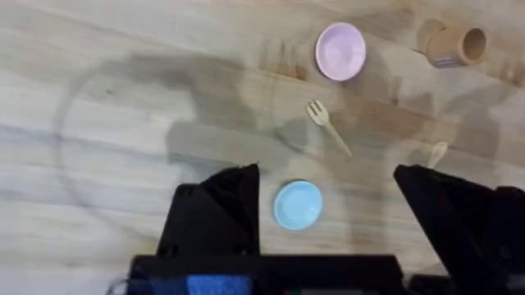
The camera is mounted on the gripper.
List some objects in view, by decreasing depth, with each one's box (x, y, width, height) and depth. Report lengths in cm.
- light blue plate: [273, 180, 49, 50]; 46.2 cm
- wooden fork: [306, 100, 47, 58]; 44.2 cm
- pink plate: [315, 23, 51, 58]; 43.1 cm
- brown cup: [426, 28, 62, 39]; 43.0 cm

